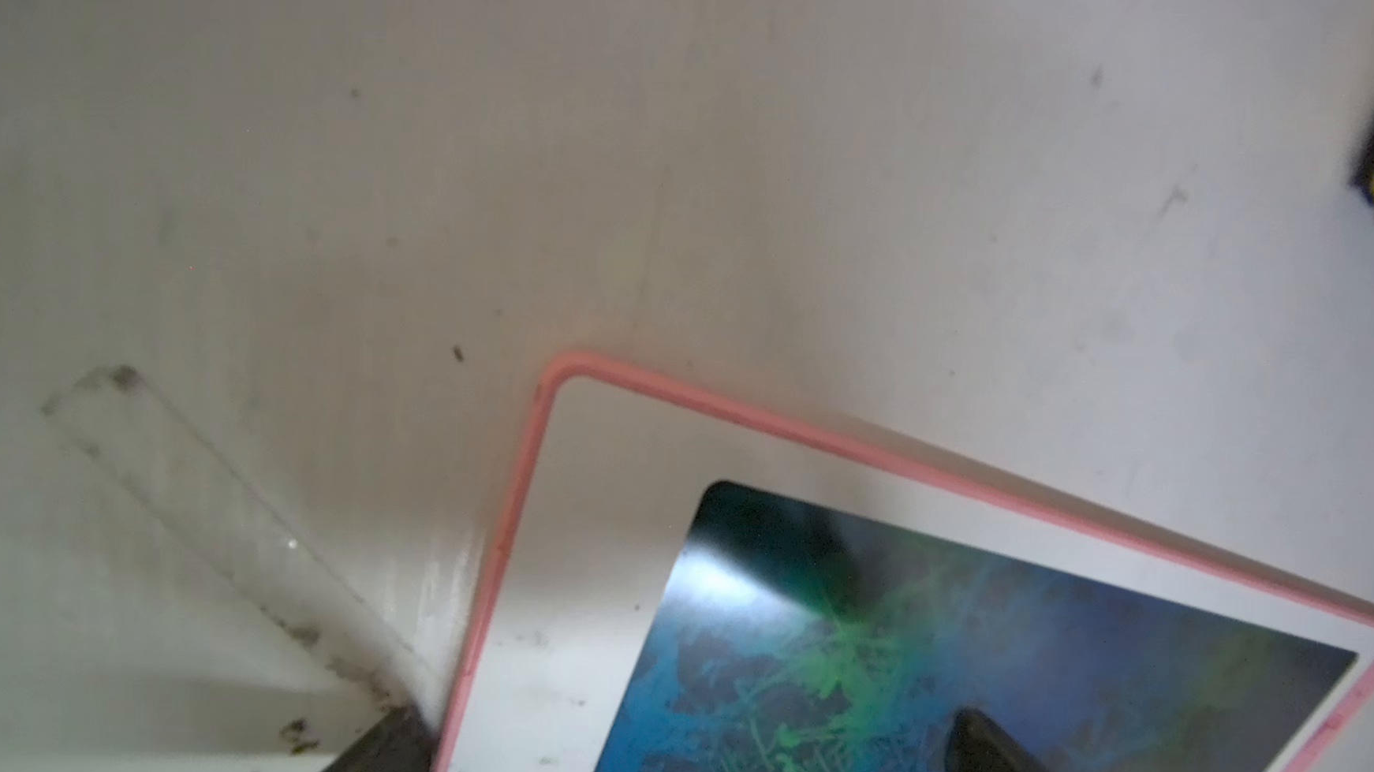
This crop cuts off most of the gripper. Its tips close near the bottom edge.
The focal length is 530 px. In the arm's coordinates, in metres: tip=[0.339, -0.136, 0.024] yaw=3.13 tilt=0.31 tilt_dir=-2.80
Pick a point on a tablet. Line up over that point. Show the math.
Tablet: at (755, 601)
Spot straight below the gripper: (672, 694)
Error right in the picture ≈ 0.017 m
Error up in the picture ≈ 0.017 m
Picture right, in the arm's axes = (cos(yaw), sin(yaw)) = (cos(3.13), sin(3.13)) = (-1.000, 0.012)
Picture up, in the arm's axes = (-sin(yaw), cos(yaw)) = (-0.012, -1.000)
Move = error right * picture right + error up * picture up = 0.017 * (-1.000, 0.012) + 0.017 * (-0.012, -1.000) = (-0.017, -0.017) m
Goal = tip + move = (0.339, -0.136) + (-0.017, -0.017) = (0.322, -0.153) m
Length of the move = sqrt((-0.017)^2 + (-0.017)^2) = 0.024 m
Lined up before the move (within 0.02 m)? 0.024 >= 0.02, so no
